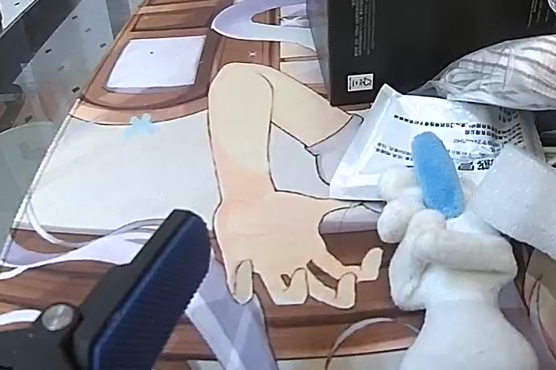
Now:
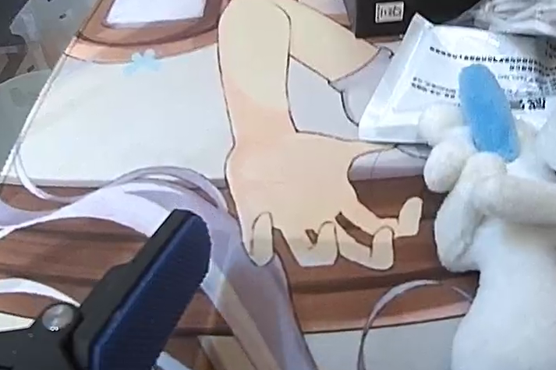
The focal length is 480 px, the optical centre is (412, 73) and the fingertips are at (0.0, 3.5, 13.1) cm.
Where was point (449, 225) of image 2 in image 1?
[399, 272]
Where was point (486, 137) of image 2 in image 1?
[434, 196]
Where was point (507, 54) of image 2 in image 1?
[463, 120]
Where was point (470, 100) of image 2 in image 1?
[421, 164]
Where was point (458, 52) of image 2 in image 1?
[419, 119]
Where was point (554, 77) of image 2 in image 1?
[505, 139]
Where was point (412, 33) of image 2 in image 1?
[380, 101]
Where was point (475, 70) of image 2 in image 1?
[425, 137]
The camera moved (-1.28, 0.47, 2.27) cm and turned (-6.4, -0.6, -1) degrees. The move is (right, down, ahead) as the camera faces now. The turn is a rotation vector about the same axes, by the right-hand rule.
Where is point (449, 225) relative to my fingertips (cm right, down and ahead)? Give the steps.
In image 1: (399, 272)
Lens distortion: significant, but it mostly cancels in the depth
With the camera's turn undone = (399, 272) rotated by (6.4, 0.6, 1) degrees = (402, 211)
Shift in x = 402 - 449 = -47 px
Pixels from centre = 402 - 412 = -10 px
Depth = (focal length * move right - pixels from centre * move ahead) / shift = (480 * (-1.28) - (-10) * 2.27) / (-47) = (-614.4 - (-22.7)) / (-47) = -591.7 / (-47) = 12.6 cm
Right of the camera ≈ 1.0 cm
Down from the camera ≈ 4.2 cm
Offset = (right, down, depth) - fingertips = (1.0, 4.2, 12.6) - (0.0, 3.5, 13.1) = (1.0, 0.7, -0.5) cm
Between the fingers? yes
